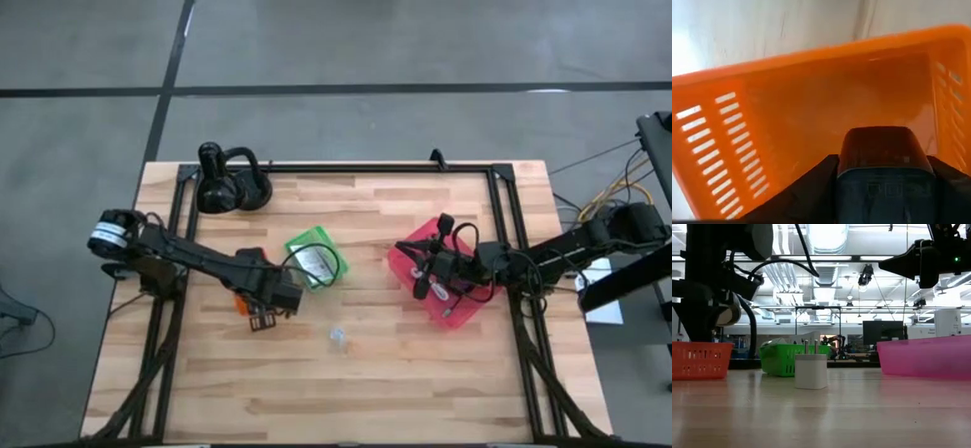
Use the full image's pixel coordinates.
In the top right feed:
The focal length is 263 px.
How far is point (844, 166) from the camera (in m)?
0.085
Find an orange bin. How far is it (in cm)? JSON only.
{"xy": [717, 127], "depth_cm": 15.7}
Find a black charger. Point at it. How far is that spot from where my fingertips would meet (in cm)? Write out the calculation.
Where the fingertips would meet: at (881, 167), depth ≈ 11.0 cm
Black charger: at (883, 196), depth ≈ 8.0 cm
Forward = object depth - fingertip depth = 8.0 - 11.0 = -3.0 cm
Right of the fingertips ≈ -0.2 cm
Down from the fingertips ≈ 0.4 cm
Total distance = √(forward² + right² + down²) = √((-3.0)² + (-0.2)² + 0.4²) = 3.0 cm
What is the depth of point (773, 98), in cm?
18.0
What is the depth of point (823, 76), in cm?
17.7
